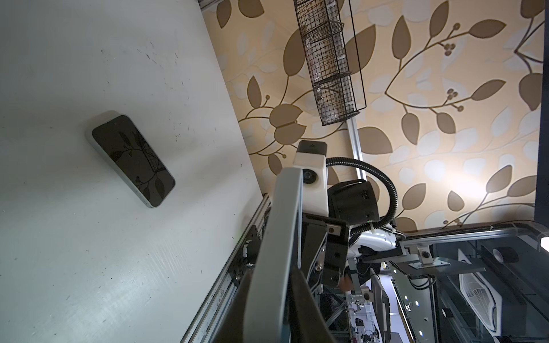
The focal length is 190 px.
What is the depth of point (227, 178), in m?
0.586
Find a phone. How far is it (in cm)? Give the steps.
Location: (132, 160)
Endpoints: (118, 174), (151, 147)
Size in pixels = √((151 - 118)² + (174 - 147)²) = 43 px
Real size ≈ 7.0 cm
Distance from the camera = focal length · real size / size in pixels = 190 · 7.0 / 43 = 30.9 cm
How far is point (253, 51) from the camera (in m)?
0.711
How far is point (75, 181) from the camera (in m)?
0.252
